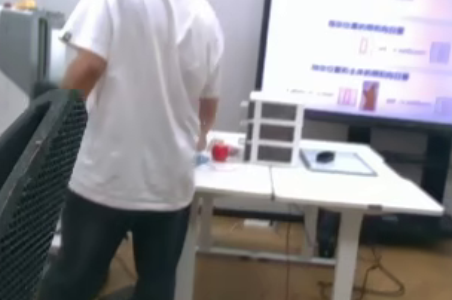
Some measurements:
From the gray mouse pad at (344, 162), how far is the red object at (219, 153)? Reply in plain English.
The distance separating the gray mouse pad at (344, 162) and the red object at (219, 153) is roughly 0.595 meters.
